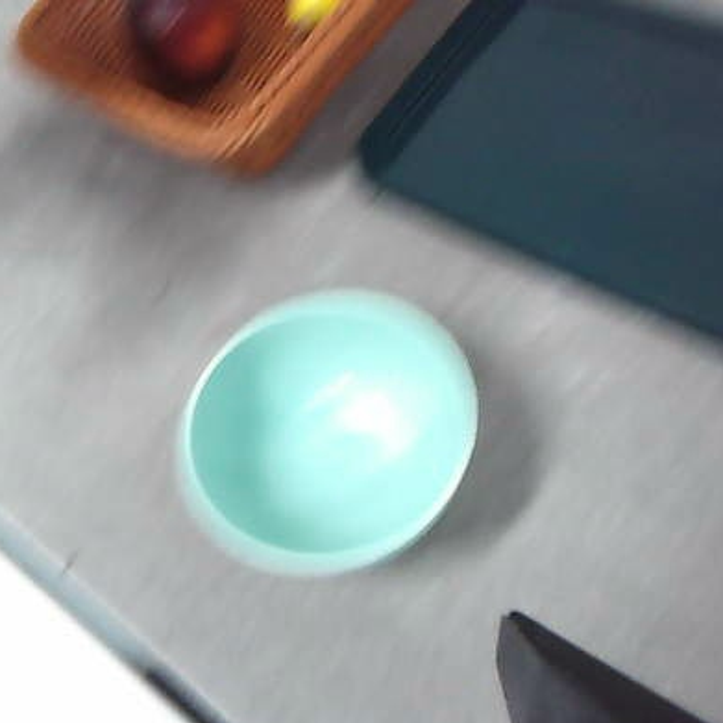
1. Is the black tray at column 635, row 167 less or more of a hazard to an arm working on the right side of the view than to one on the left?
More.
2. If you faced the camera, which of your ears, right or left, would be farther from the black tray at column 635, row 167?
Right.
